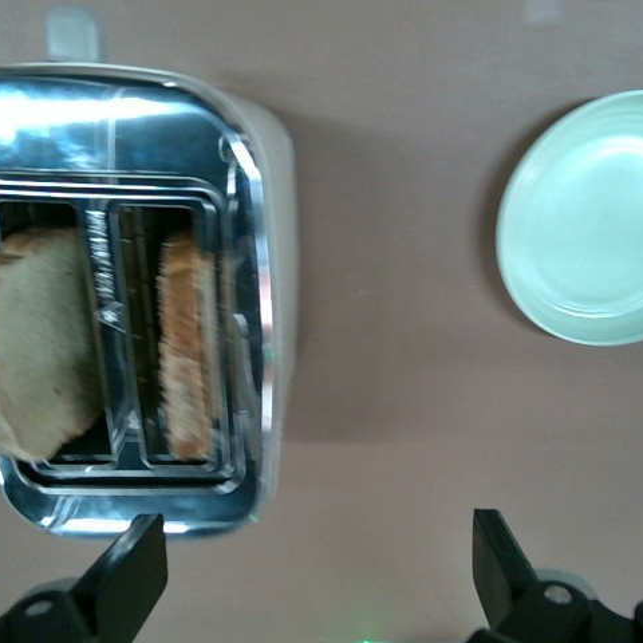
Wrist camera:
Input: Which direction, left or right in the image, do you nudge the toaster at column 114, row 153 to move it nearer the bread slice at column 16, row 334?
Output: left
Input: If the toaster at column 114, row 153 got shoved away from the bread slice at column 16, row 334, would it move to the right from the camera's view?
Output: yes
